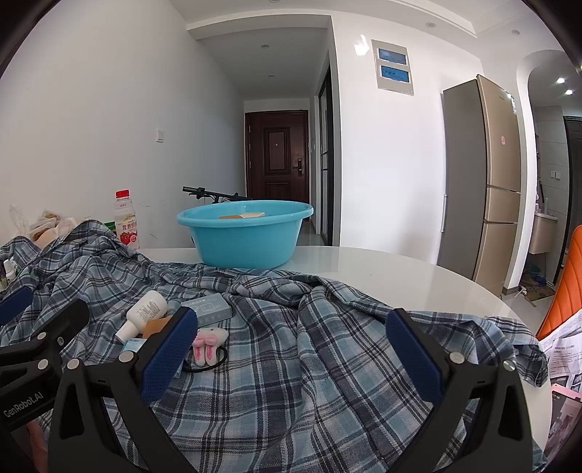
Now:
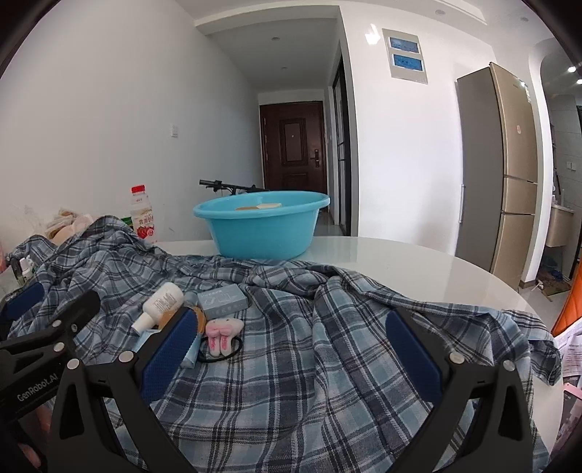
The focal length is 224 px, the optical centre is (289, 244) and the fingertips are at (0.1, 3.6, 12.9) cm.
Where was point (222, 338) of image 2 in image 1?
[207, 347]
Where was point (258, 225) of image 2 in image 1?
[241, 234]
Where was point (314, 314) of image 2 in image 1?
[299, 323]
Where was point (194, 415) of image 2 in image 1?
[182, 426]
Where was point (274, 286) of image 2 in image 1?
[257, 296]
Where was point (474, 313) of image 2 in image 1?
[458, 321]
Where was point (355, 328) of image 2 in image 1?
[340, 338]
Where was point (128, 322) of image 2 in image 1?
[112, 330]
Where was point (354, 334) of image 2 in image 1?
[339, 344]
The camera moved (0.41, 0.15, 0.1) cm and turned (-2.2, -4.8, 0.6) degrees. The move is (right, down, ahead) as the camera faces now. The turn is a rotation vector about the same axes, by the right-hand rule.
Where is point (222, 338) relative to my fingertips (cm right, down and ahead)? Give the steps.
In image 1: (207, 347)
Lens distortion: too large to triangulate
Depth by eye ~ 22.0 cm
Right of the camera ~ -7.3 cm
Down from the camera ~ 10.2 cm
From the fingertips = (right, down, depth) - fingertips = (-7.3, 10.2, 22.0) - (0.1, 3.6, 12.9) = (-7.4, 6.6, 9.1) cm
Between the fingers? no
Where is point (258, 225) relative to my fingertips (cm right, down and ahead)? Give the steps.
In image 1: (241, 234)
Lens distortion: small
Without the rotation = (241, 234) rotated by (2.2, 4.8, -0.6) degrees = (260, 226)
Parallax in x = 260 - 258 = 2 px, too small to triangulate
Depth by eye ~ 38.1 cm
Right of the camera ~ -5.5 cm
Down from the camera ~ -3.2 cm
From the fingertips = (right, down, depth) - fingertips = (-5.5, -3.2, 38.1) - (0.1, 3.6, 12.9) = (-5.6, -6.8, 25.2) cm
Between the fingers? no
